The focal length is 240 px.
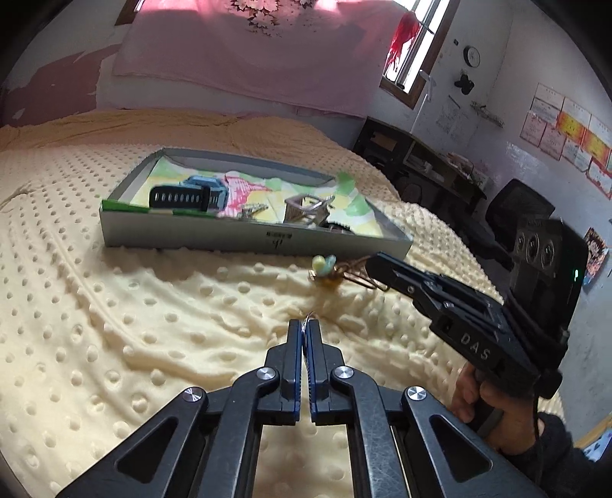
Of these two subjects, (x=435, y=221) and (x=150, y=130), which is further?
(x=150, y=130)

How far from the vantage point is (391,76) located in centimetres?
103.3

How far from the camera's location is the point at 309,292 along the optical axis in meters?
0.188

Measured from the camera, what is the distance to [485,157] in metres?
1.332

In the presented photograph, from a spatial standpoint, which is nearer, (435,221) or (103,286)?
(103,286)

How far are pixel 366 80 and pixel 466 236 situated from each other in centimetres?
103.2

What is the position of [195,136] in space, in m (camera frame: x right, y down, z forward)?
(-0.367, -0.444, 0.657)

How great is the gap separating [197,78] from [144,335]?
1.130 m

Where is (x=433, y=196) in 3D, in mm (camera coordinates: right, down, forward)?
(1131, -607, 1748)

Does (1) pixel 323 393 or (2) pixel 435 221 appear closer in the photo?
(1) pixel 323 393

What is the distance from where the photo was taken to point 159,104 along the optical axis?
73.6cm

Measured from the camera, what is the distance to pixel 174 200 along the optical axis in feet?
0.494

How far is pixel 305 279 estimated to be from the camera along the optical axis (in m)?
0.195

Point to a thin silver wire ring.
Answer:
(309, 317)

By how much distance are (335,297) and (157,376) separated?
0.143 metres

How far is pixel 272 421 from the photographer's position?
0.067 meters

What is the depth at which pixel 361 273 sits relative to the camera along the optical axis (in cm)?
21.3

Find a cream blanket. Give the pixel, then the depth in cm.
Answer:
(114, 326), 10.9 cm

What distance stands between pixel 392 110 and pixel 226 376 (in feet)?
5.078
